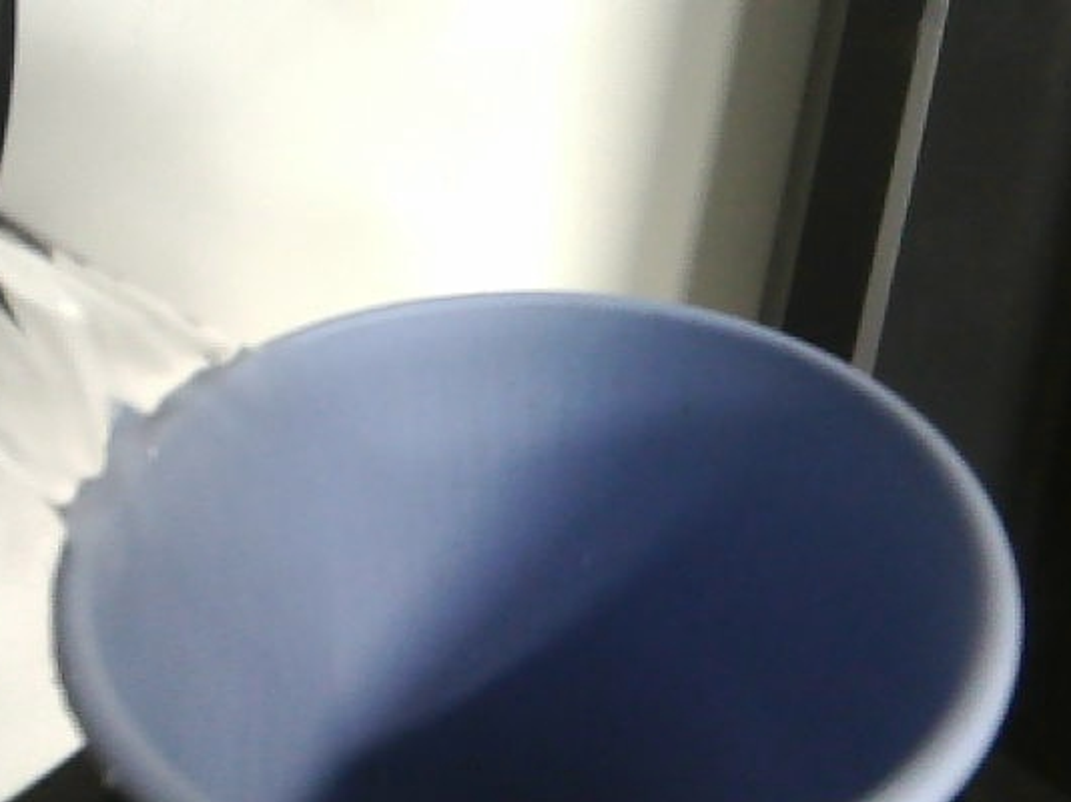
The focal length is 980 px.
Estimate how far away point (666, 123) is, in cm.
36.1
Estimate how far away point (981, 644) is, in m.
0.083
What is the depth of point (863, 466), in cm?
11.1
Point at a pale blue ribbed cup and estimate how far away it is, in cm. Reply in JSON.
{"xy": [502, 626], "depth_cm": 14.6}
